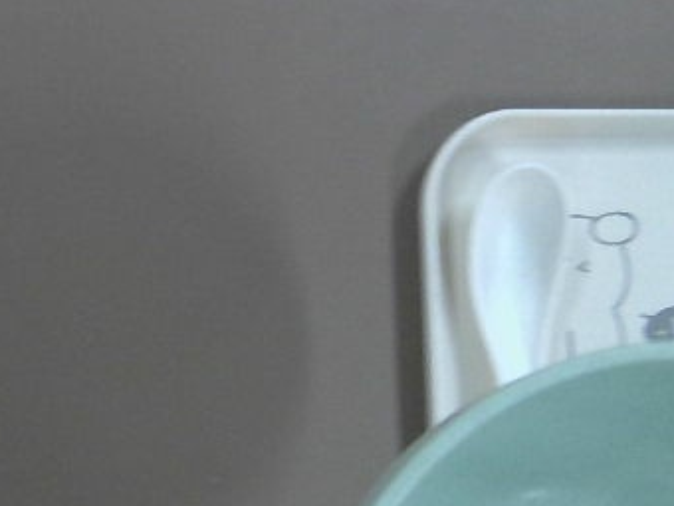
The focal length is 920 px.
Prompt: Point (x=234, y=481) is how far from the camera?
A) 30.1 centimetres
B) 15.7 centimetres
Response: A)

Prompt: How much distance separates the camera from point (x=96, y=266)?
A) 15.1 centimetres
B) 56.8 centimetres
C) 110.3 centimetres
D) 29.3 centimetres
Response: D)

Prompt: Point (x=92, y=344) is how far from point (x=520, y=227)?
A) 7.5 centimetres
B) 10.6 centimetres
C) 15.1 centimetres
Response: C)

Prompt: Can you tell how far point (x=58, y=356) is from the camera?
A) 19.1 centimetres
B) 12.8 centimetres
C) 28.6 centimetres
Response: C)

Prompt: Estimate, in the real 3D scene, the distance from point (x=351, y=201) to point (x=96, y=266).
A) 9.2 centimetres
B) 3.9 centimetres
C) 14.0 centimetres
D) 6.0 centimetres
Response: A)

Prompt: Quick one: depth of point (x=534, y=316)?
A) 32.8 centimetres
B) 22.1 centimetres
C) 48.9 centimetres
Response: A)

